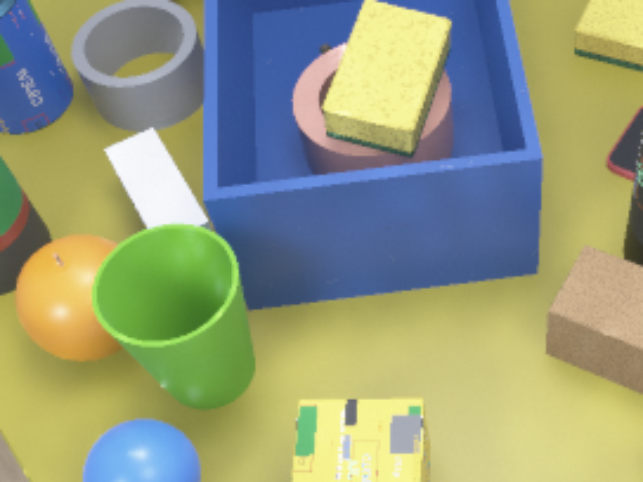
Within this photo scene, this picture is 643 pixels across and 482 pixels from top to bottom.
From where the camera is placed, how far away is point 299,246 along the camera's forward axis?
0.644 m

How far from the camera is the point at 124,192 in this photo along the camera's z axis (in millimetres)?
780

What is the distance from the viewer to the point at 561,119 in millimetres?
759

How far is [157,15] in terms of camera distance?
0.830 meters

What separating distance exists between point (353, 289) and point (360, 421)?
0.471 ft

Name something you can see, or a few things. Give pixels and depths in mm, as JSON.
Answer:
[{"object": "block", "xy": [154, 183], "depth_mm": 727}]

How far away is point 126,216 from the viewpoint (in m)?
0.766

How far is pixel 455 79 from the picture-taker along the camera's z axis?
79.5 cm

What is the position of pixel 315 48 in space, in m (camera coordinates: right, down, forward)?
(-0.003, -0.154, 0.837)

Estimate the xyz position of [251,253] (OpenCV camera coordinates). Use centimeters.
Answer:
(-4.3, 0.9, 64.8)

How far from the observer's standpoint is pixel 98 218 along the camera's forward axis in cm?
76.9

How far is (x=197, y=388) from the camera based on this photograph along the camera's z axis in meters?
0.627

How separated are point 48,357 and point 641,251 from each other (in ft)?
1.320
